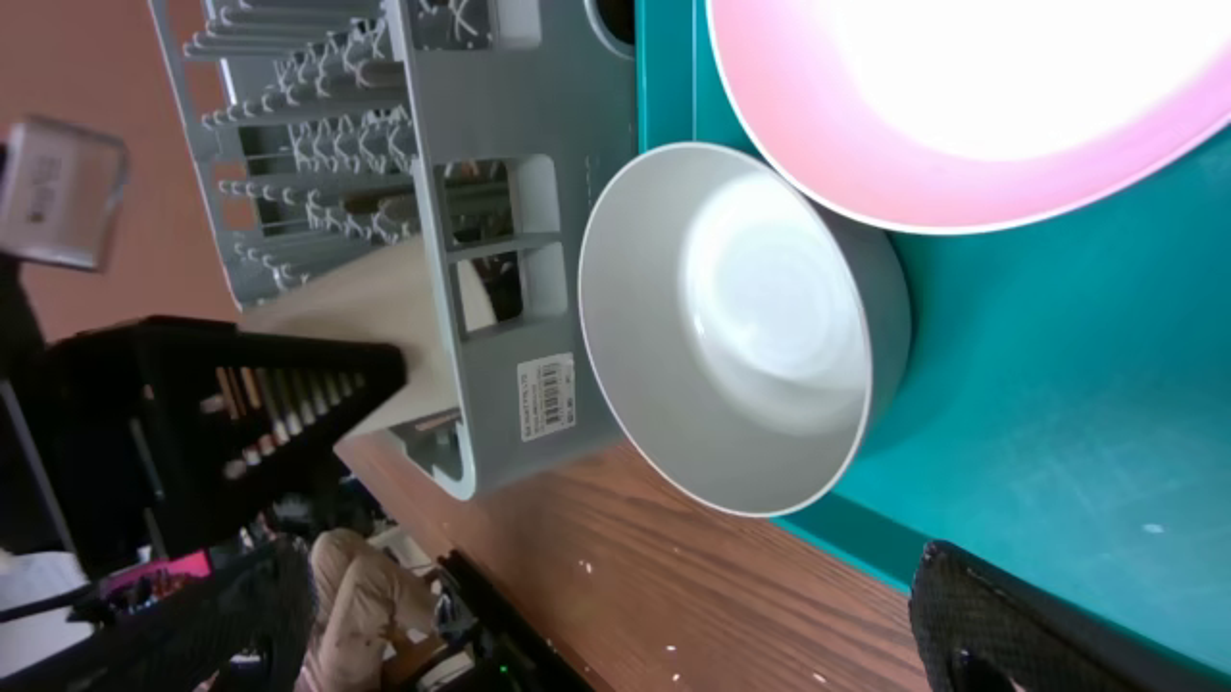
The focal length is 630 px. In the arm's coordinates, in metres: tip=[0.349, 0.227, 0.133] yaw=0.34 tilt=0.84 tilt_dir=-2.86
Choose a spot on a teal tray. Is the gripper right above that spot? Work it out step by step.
Teal tray: pixel (1045, 458)
Going straight down, the gripper lands at: (970, 343)
Offset right in the picture ≈ 0.025 m
Offset up in the picture ≈ -0.027 m
Picture right, in the arm's axes = (cos(yaw), sin(yaw)) = (cos(0.34), sin(0.34)) = (0.943, 0.333)
Picture up, in the arm's axes = (-sin(yaw), cos(yaw)) = (-0.333, 0.943)
Move = offset right × picture right + offset up × picture up = 0.025 × (0.943, 0.333) + (-0.027) × (-0.333, 0.943) = (0.033, -0.017) m
Target = tip + move = (0.349, 0.227) + (0.033, -0.017) = (0.382, 0.210) m
Length of the move = √(0.033² + (-0.017)²) = 0.037 m
Lined up (within 0.02 m)? 0.037 ≥ 0.02, so no
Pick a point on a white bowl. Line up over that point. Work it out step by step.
White bowl: pixel (745, 306)
Going straight down, the gripper lands at: (970, 343)
Offset right in the picture ≈ -0.079 m
Offset up in the picture ≈ -0.009 m, after correcting for the viewing angle (in raw pixels, the point is above the landing spot)
Picture right, in the arm's axes = (cos(yaw), sin(yaw)) = (cos(0.34), sin(0.34)) = (0.943, 0.333)
Picture up, in the arm's axes = (-sin(yaw), cos(yaw)) = (-0.333, 0.943)
Move = offset right × picture right + offset up × picture up = -0.079 × (0.943, 0.333) + (-0.009) × (-0.333, 0.943) = (-0.071, -0.035) m
Target = tip + move = (0.349, 0.227) + (-0.071, -0.035) = (0.278, 0.192) m
Length of the move = √((-0.071)² + (-0.035)²) = 0.079 m
Lined up already (within 0.02 m)? 0.079 ≥ 0.02, so no
